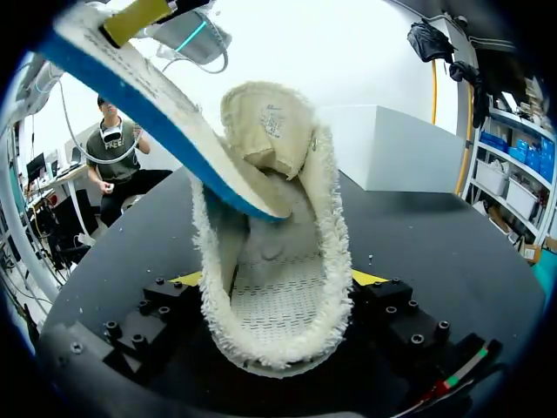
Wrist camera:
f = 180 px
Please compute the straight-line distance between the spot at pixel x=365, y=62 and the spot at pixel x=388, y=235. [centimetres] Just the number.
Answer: 163.3
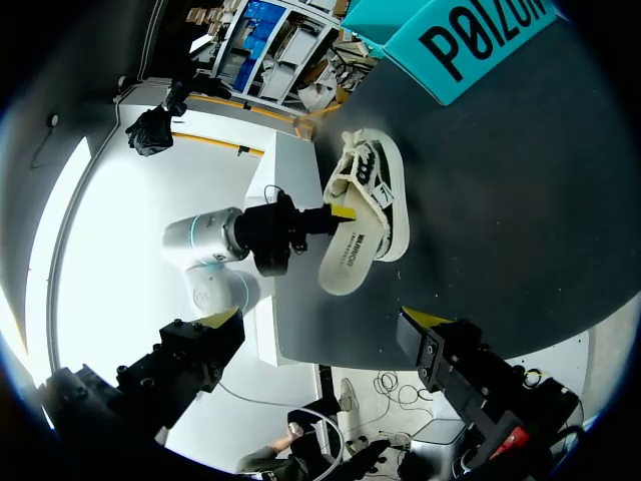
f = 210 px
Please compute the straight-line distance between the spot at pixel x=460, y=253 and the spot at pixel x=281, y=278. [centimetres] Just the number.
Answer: 61.9
